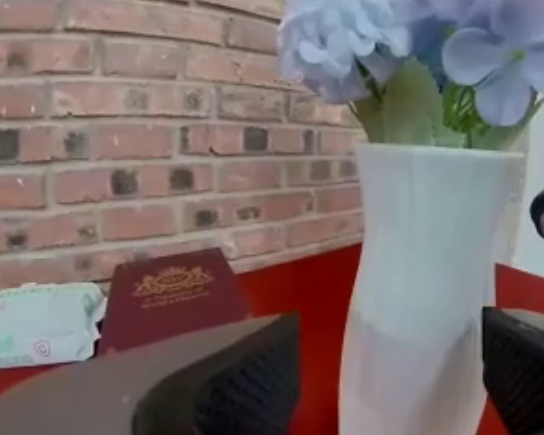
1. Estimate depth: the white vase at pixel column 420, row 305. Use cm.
9.9 cm
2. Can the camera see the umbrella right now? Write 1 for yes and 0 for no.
0
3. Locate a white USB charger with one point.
not in this picture
